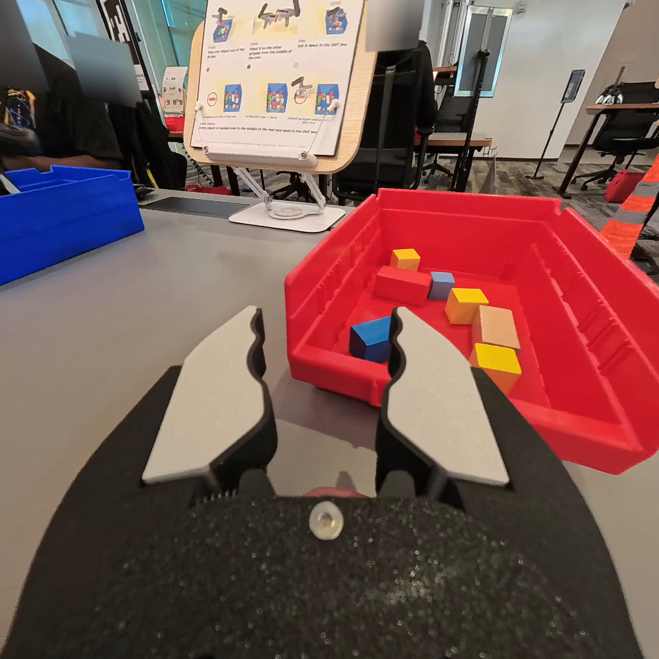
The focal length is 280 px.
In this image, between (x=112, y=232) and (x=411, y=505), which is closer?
(x=411, y=505)

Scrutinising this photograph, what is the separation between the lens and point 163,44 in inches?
187.06

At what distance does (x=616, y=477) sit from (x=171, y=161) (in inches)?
74.71

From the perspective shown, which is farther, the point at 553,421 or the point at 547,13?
the point at 547,13

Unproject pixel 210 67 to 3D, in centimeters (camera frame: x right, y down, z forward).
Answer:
(-20.9, -46.0, 48.5)

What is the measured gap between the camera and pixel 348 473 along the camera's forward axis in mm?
183

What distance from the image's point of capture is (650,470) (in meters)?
0.183

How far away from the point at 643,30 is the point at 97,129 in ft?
24.470

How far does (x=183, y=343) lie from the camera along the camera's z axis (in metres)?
0.285

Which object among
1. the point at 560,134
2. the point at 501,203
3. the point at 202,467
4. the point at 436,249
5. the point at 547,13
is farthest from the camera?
the point at 560,134

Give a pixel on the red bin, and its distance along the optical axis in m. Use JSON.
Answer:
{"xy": [555, 430], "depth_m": 0.151}

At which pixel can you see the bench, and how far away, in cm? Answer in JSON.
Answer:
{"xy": [142, 303], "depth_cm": 34.6}

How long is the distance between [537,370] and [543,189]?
182.33 inches

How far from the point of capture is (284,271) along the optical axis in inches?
16.23

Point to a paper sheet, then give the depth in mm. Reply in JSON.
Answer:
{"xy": [274, 71], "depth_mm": 447}

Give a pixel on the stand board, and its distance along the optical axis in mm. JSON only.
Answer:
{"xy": [342, 157], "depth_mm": 432}

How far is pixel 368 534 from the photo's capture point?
47 millimetres

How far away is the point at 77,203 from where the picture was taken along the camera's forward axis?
43.1cm

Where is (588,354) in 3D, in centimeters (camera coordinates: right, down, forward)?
(18.1, 1.7, 19.3)

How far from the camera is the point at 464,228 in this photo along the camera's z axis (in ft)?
1.200
